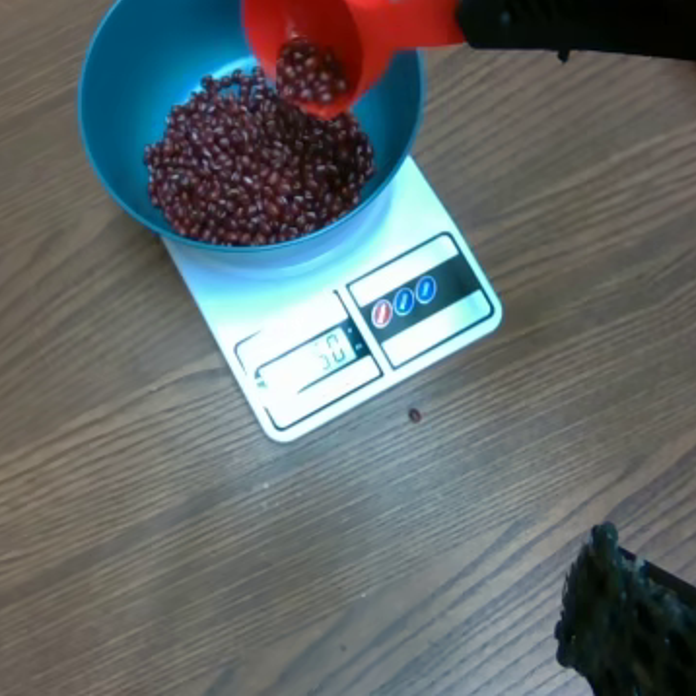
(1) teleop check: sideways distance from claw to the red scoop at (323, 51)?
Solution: Right 0.018 m.
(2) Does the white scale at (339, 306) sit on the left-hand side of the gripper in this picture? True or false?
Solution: False.
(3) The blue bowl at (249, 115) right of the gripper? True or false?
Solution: False.
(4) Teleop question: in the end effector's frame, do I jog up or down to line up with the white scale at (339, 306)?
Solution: Down.
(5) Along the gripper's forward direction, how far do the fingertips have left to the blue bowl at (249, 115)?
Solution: 0.306 m.
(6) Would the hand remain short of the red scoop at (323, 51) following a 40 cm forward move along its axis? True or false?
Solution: False.
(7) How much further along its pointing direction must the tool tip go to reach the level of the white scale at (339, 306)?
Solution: 0.264 m.
